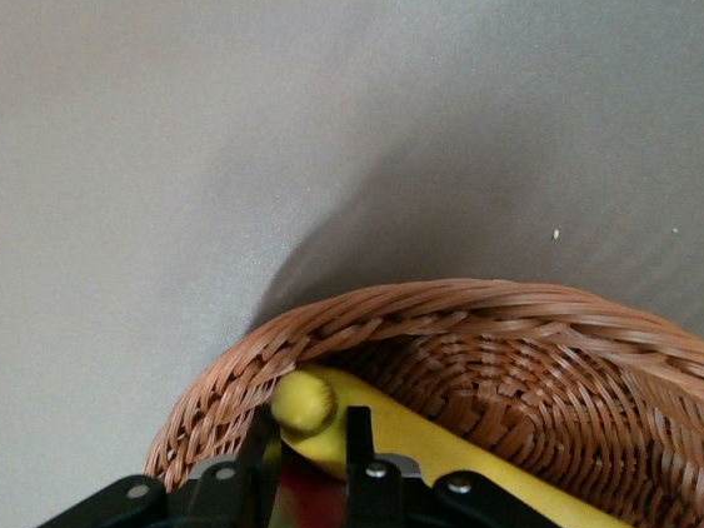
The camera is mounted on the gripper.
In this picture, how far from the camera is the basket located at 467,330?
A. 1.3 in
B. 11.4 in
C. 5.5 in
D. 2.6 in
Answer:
C
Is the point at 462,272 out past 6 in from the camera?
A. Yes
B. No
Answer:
A
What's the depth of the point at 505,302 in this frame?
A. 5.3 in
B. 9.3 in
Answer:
A
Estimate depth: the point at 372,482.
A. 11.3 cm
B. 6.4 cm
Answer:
A
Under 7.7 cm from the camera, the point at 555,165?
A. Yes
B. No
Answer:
B
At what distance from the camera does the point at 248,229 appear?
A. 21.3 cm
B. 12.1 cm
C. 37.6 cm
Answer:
A
